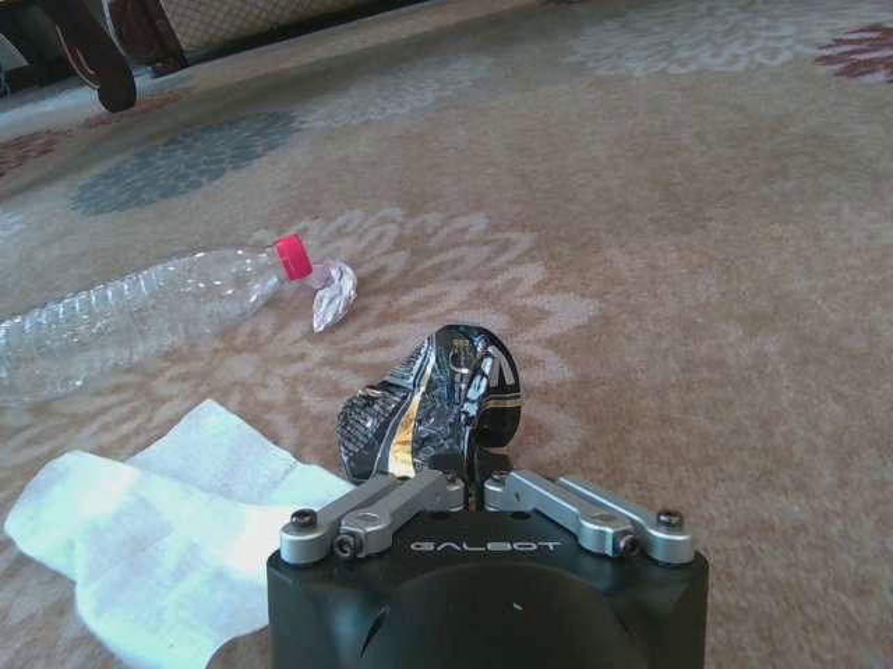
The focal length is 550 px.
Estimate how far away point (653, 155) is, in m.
0.46
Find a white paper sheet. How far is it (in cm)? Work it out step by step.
Position in the image: (155, 521)
Opposite edges: (96, 635), (232, 415)
Span in the image = √((232 − 96)² + (635 − 415)²) = 259 px
Real span ≈ 12.1 cm
Distance = focal length × real span / span in the image = 550 × 12.1 / 259 = 25.7 cm
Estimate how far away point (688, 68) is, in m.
0.60
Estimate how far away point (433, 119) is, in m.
0.69
